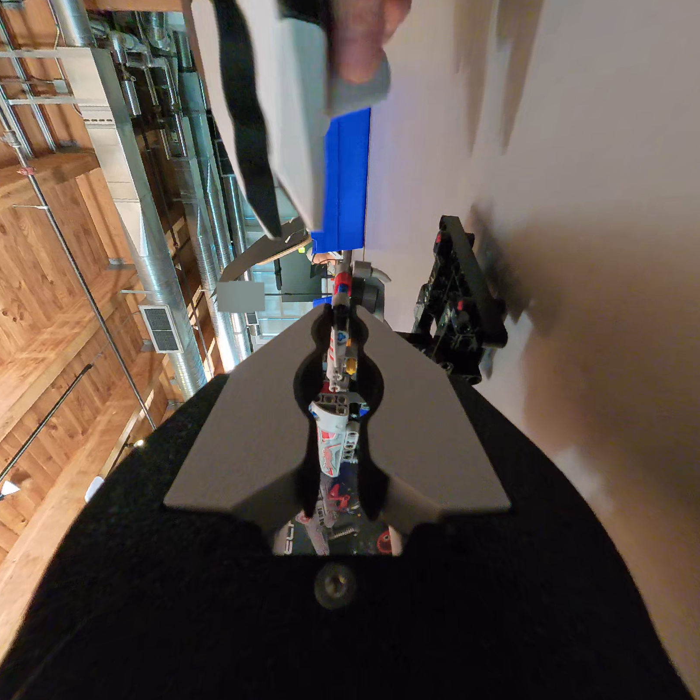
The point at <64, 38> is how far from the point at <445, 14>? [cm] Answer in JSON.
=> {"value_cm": 398.9}
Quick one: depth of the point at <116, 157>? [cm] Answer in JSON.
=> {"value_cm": 307.5}
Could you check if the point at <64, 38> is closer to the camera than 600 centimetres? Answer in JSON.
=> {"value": true}
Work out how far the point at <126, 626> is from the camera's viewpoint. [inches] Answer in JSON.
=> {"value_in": 1.8}
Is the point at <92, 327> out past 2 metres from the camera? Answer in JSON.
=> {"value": true}
